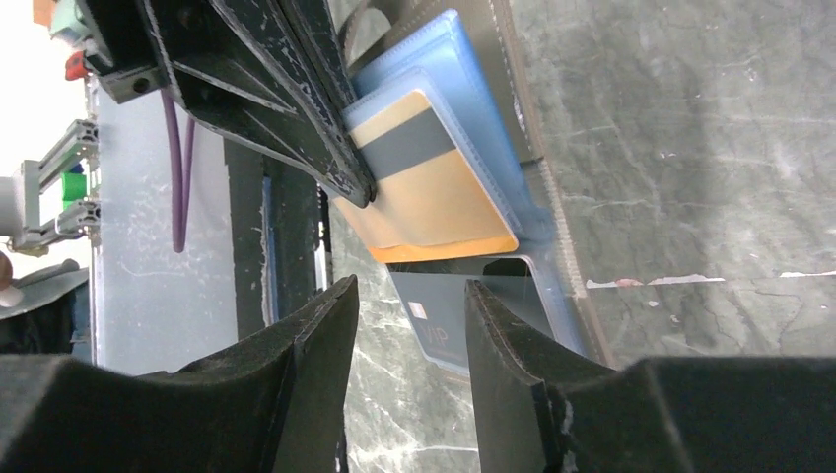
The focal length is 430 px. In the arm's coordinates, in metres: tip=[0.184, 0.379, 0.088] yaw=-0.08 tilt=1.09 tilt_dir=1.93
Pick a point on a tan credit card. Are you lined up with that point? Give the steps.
Tan credit card: pixel (431, 219)
Spot straight below the gripper: (445, 285)
Gap right in the picture ≈ 0.012 m (measured parallel to the ground, though from here the point appears left of the landing spot)
Gap up in the picture ≈ 0.023 m
Picture right, in the arm's axes = (cos(yaw), sin(yaw)) = (cos(-0.08), sin(-0.08)) = (0.997, -0.080)
Picture up, in the arm's axes = (-sin(yaw), cos(yaw)) = (0.080, 0.997)
Move = gap right * picture right + gap up * picture up = 0.012 * (0.997, -0.080) + 0.023 * (0.080, 0.997) = (0.014, 0.022) m
New position = tip + move = (0.184, 0.379) + (0.014, 0.022) = (0.198, 0.401) m
Distance to move = sqrt(0.014^2 + 0.022^2) = 0.026 m
Lined up (within 0.02 m)? 0.026 >= 0.02, so no
